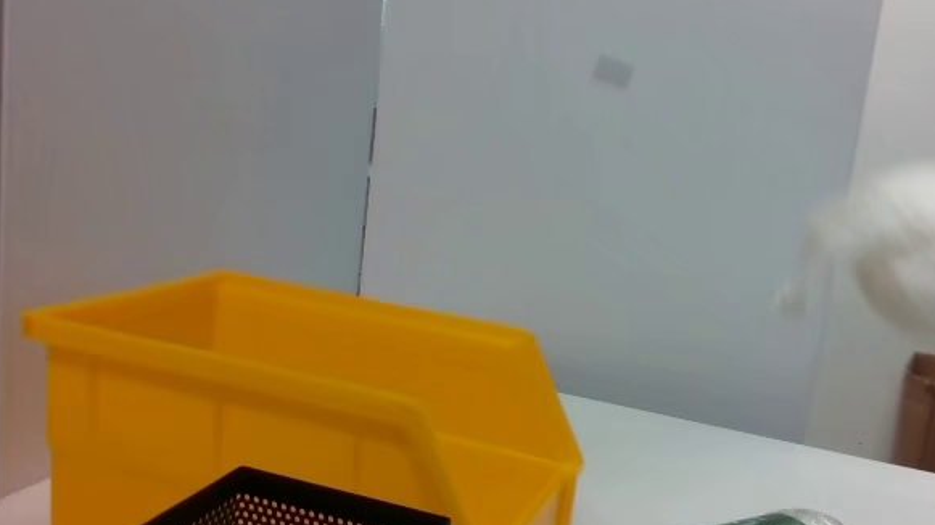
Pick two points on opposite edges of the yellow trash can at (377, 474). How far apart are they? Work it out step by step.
Real size: about 23.8 cm
Edges: (49, 410), (570, 513)
Size in the image = sqrt((570 - 49)^2 + (513 - 410)^2) = 531 px
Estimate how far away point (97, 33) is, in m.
0.52
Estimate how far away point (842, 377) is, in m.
2.53
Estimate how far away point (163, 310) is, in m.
0.49
